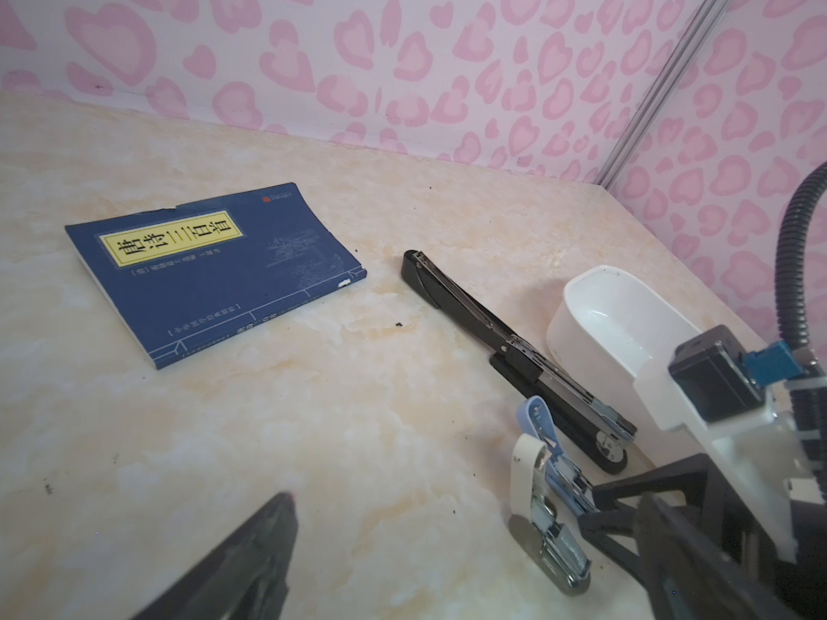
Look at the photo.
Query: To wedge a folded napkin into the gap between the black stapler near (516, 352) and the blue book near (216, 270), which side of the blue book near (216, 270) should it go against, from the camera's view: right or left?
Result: right
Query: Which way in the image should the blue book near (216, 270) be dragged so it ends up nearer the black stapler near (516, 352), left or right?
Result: right
